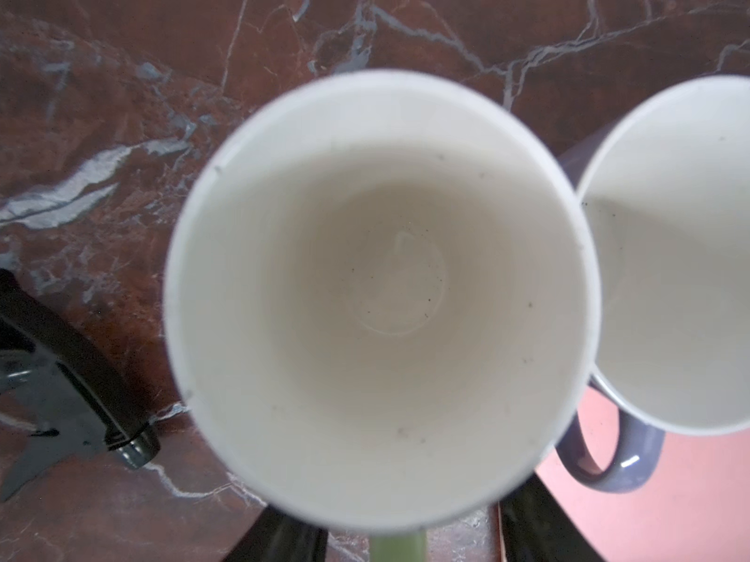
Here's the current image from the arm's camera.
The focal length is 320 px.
Question: Does the handle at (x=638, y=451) fall inside the left half of the frame?
Answer: no

Question: Which is safer from a crop that removes the top part of the photo, the mug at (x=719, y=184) or the handle?
Answer: the handle

Question: Moving the handle which way, right or left, would make it more off-centre in the picture?
Answer: right

Question: Starting from the middle of the photo, should the arm slide right or left to avoid the mug?
Answer: left

